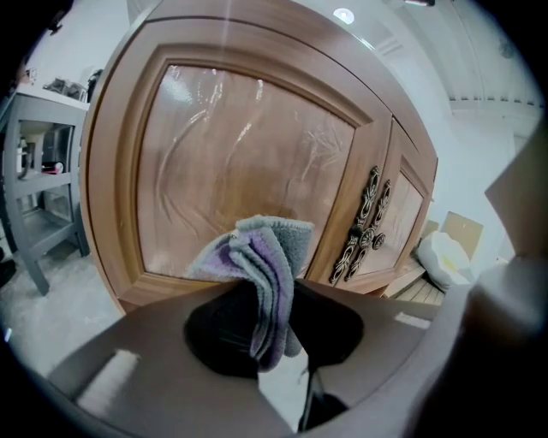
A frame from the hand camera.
The camera depth at the folded grey-and-purple microfibre cloth at (258, 263) is 7.5 cm.
The dark ornate metal door handles at (367, 232) sits 11.1 cm from the camera.
Judging by eye, the spot at pixel (354, 286) is 18.7 cm from the camera.
